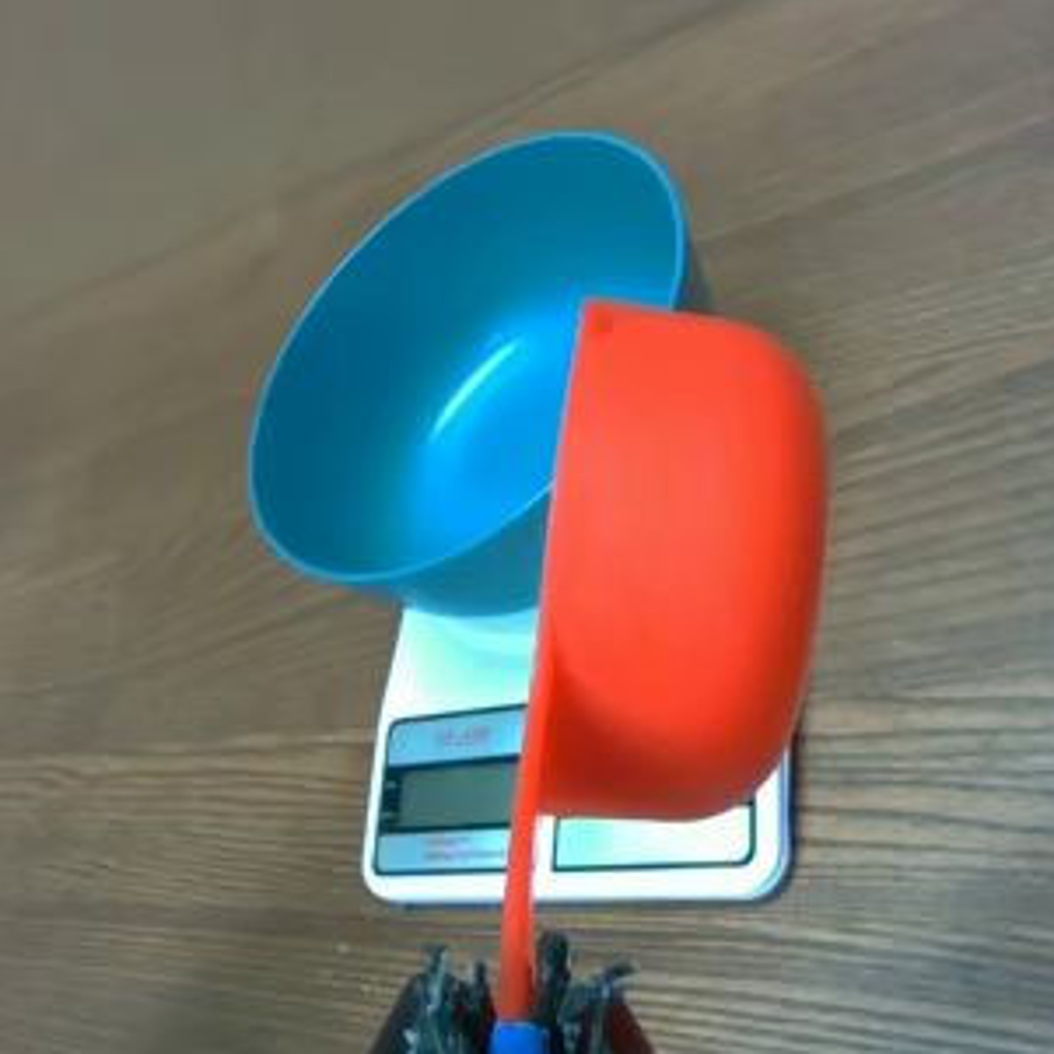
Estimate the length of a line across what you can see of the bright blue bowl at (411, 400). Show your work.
Physical span ~ 16.6 cm
Edges: (348, 583), (599, 134)
Apparent span = sqrt((599 - 348)**2 + (583 - 134)**2) = 514 px
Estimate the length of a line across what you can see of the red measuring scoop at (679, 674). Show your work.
Physical span ~ 2.8 cm
Edges: (535, 657), (803, 689)
Apparent span = sqrt((803 - 535)**2 + (689 - 657)**2) = 270 px
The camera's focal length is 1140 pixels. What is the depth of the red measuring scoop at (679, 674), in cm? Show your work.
Distance = focal length * physical span / apparent span = 1140 * 2.8 / 270 = 11.8 cm
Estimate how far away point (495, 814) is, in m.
0.370
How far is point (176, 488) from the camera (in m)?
0.615
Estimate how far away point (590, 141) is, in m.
0.354
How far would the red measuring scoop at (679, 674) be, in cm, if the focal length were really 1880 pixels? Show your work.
Distance = focal length * physical span / apparent span = 1880 * 2.8 / 270 = 19.5 cm
